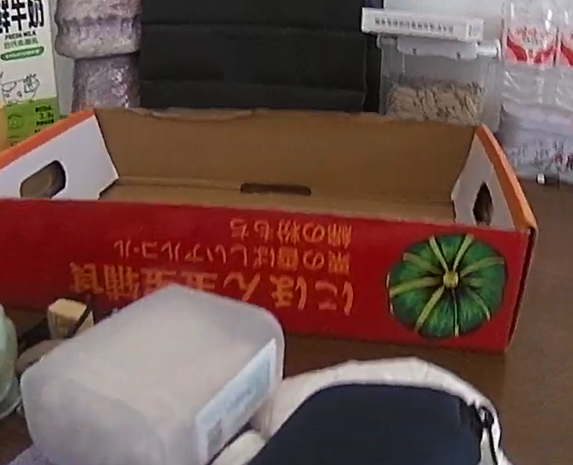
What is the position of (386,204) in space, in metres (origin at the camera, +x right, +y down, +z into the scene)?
(0.080, -0.023, 0.527)

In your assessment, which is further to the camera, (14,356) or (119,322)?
(14,356)

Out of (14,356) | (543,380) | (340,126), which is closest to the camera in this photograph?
(14,356)

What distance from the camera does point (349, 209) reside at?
518 millimetres

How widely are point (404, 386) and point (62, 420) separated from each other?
0.114m

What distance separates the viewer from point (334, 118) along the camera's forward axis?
1.693 ft

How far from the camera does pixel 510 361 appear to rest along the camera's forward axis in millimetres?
319

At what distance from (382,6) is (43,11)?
14.70 inches

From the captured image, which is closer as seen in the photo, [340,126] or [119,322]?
[119,322]

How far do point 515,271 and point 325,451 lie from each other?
15.6 centimetres

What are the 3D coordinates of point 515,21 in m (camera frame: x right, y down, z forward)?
(0.242, -0.234, 0.657)

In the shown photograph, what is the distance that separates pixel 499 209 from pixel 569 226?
0.162m

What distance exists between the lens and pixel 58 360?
20.9cm

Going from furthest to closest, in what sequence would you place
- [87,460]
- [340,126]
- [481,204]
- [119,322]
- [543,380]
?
[340,126], [481,204], [543,380], [119,322], [87,460]

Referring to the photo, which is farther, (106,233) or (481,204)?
(481,204)

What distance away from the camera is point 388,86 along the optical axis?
2.160ft

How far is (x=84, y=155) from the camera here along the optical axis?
0.520 metres

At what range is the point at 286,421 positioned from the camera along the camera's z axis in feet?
0.727

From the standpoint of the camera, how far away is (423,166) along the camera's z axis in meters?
0.518

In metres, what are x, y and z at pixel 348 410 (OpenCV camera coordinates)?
(0.020, 0.058, 0.209)

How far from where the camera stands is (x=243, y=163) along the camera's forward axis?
0.543 metres

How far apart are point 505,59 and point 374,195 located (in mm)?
257

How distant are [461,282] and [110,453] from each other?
0.187 meters
